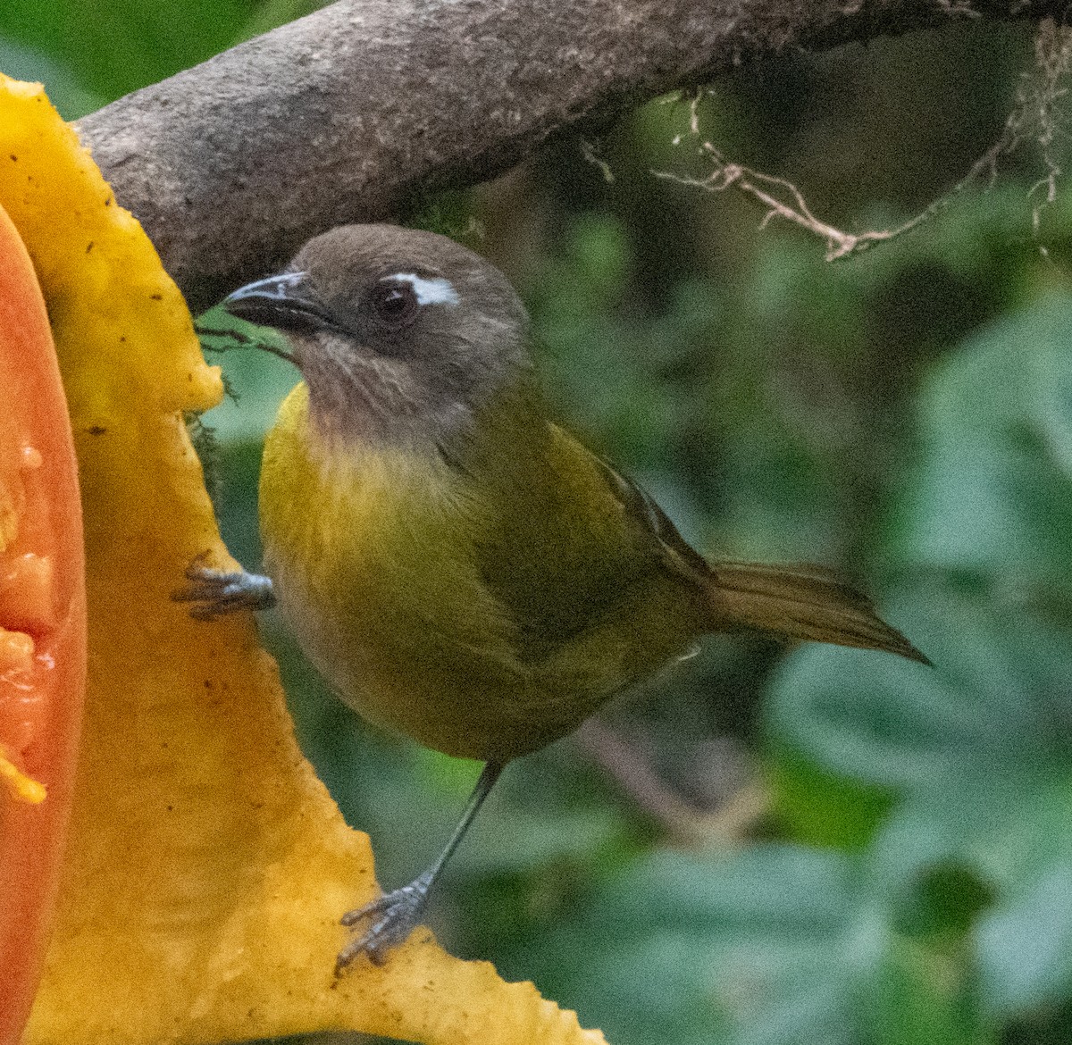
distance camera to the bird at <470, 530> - 40.3 cm
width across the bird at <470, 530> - 5.7 cm
